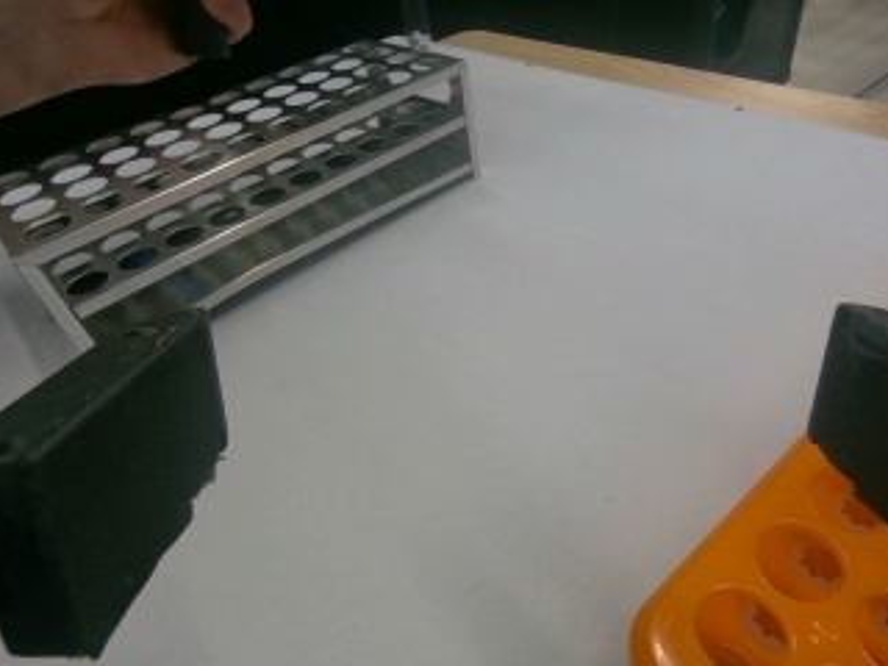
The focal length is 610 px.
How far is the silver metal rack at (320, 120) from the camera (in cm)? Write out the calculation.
Actual size ≈ 23.9 cm
Edges: (23, 272), (467, 105)
Apparent size = √((467 - 23)² + (272 - 105)²) = 474 px
Distance = focal length · actual size / apparent size = 610 · 23.9 / 474 = 30.8 cm
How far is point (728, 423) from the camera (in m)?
0.221
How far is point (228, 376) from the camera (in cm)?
27.6
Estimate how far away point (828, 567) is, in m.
0.134
